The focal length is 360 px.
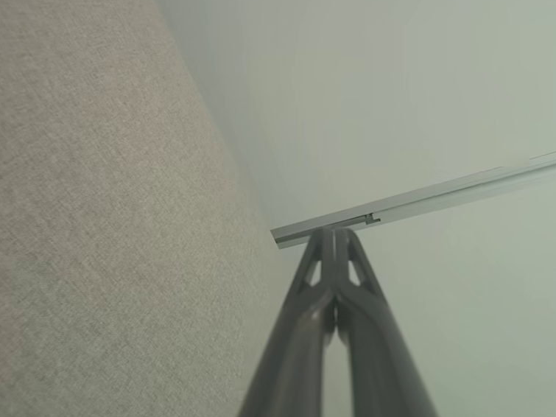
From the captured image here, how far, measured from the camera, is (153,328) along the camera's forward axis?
242mm

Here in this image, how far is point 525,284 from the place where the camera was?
2.835ft

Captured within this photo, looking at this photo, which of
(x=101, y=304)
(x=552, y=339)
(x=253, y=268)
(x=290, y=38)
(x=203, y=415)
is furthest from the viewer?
(x=552, y=339)

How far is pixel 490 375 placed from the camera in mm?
1039

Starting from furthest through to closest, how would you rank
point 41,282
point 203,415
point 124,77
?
point 124,77 > point 203,415 > point 41,282

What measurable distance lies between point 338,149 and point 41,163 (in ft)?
2.021

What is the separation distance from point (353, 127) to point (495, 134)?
303 mm

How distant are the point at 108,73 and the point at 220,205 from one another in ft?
0.499

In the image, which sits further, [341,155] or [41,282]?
[341,155]

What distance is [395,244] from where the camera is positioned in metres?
0.860

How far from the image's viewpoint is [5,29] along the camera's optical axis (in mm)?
211

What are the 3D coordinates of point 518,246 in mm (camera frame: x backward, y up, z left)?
(-813, -96, -606)

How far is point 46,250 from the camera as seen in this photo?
0.194 metres

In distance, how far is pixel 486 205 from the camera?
2.554 ft

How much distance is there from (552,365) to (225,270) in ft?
3.959

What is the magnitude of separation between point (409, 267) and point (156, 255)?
760 millimetres

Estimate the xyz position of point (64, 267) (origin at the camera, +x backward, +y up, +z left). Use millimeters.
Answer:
(-201, -30, 107)

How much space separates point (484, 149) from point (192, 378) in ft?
2.360

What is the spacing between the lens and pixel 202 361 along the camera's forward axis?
0.276 m

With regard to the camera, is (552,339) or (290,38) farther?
(552,339)

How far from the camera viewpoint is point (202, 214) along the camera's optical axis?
0.340m

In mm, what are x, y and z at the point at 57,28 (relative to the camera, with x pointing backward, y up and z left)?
(-248, 114, 138)

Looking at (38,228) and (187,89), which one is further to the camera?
(187,89)
